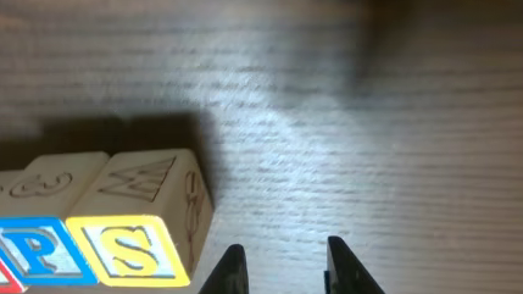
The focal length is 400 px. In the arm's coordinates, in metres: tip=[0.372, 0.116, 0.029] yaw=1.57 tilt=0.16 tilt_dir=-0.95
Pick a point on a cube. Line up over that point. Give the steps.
Cube: at (138, 222)
Where the gripper would land: (289, 174)
Error right in the picture: about -0.039 m
Error up in the picture: about 0.001 m
Picture right, in the arm's axes = (cos(yaw), sin(yaw)) = (cos(1.57), sin(1.57)) = (0.001, 1.000)
Picture up, in the arm's axes = (-sin(yaw), cos(yaw)) = (-1.000, 0.001)
Move = error right * picture right + error up * picture up = -0.039 * (0.001, 1.000) + 0.001 * (-1.000, 0.001) = (-0.001, -0.039) m
New position = tip + move = (0.372, 0.116) + (-0.001, -0.039) = (0.371, 0.077) m
Distance to move = sqrt((-0.001)^2 + (-0.039)^2) = 0.039 m
Lined up to begin with (within 0.02 m)? 0.039 >= 0.02, so no
